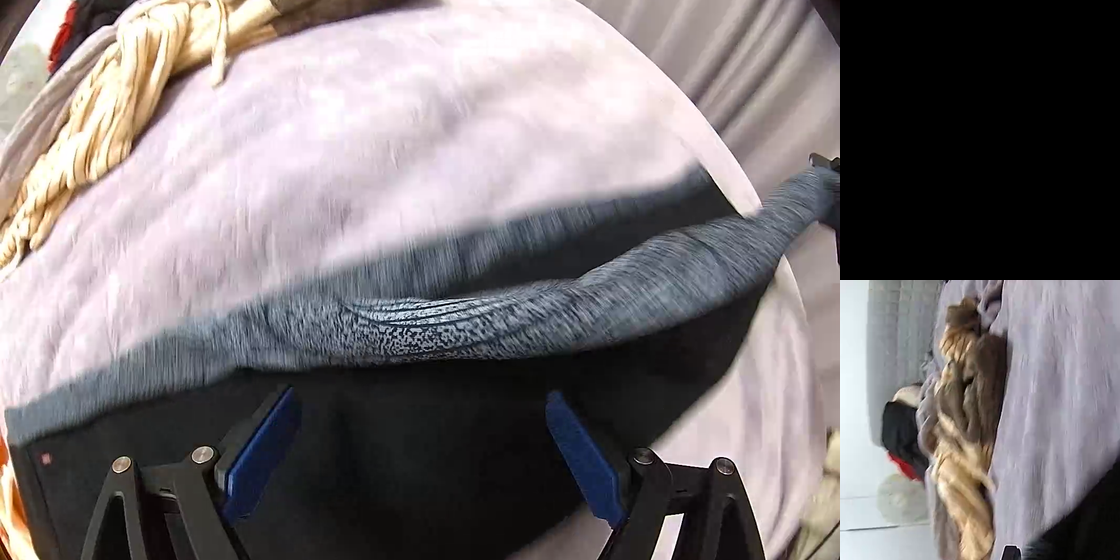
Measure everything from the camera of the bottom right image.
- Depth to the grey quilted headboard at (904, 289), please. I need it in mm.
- 1521 mm or so.
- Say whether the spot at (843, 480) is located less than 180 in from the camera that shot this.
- yes
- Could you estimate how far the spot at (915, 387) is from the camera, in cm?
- 179 cm from the camera.
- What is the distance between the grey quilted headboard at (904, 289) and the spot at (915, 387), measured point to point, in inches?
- I'd say 24 in.
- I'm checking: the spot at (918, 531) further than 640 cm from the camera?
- no
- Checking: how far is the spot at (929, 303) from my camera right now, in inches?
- It's 62 in away.
